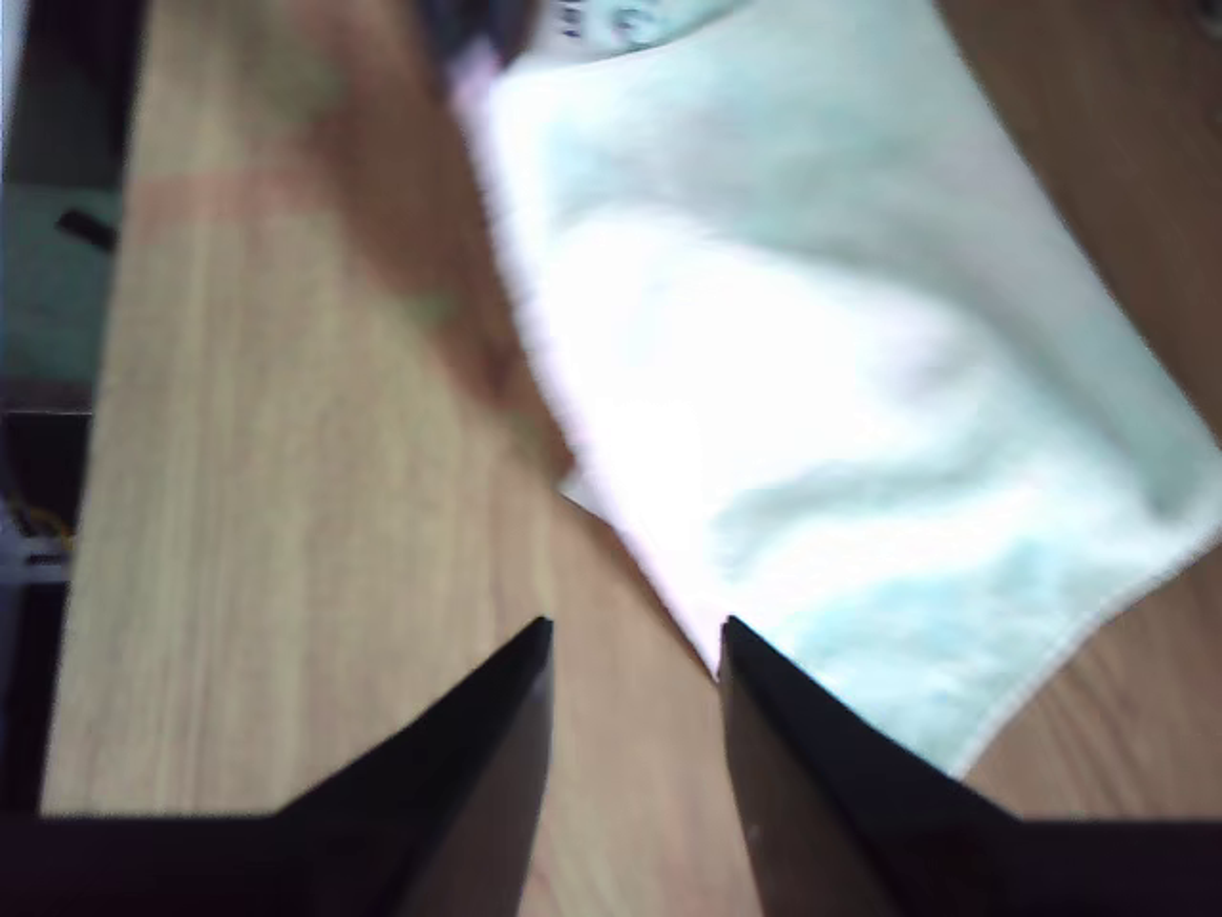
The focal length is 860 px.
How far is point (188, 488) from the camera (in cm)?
20.4
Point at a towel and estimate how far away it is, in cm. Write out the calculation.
Position in the image: (871, 425)
Edge pixels: (631, 53), (1037, 682)
Span in pixels = √((1037 − 631)² + (682 − 53)²) = 749 px
Physical span ≈ 23.6 cm
Distance from the camera = focal length × physical span / span in pixels = 860 × 23.6 / 749 = 27.1 cm
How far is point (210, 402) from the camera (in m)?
0.214
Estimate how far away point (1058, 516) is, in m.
0.260
